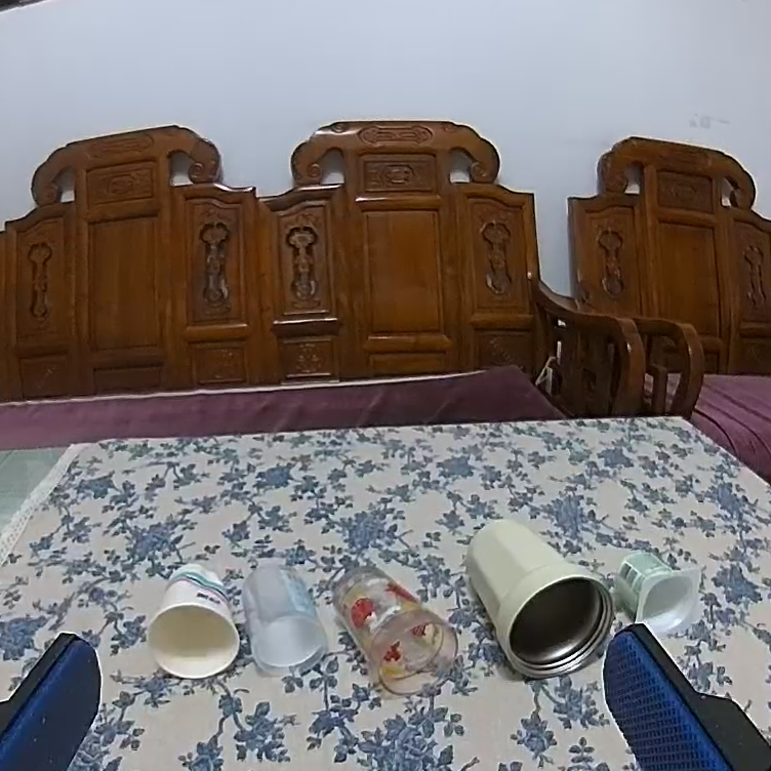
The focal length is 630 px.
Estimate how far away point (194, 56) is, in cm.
135.3
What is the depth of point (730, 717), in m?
0.079
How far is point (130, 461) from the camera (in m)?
0.855
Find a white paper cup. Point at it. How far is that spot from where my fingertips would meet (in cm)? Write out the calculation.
Where the fingertips would meet: pixel (353, 622), depth ≈ 13.1 cm
White paper cup: pixel (192, 633), depth ≈ 46.3 cm
Ahead = object depth - fingertip depth = 46.3 - 13.1 = 33.2 cm
Right of the fingertips ≈ -12.5 cm
Down from the fingertips ≈ 10.0 cm
Total distance = √(ahead² + right² + down²) = √(33.2² + (-12.5)² + 10.0²) = 36.9 cm
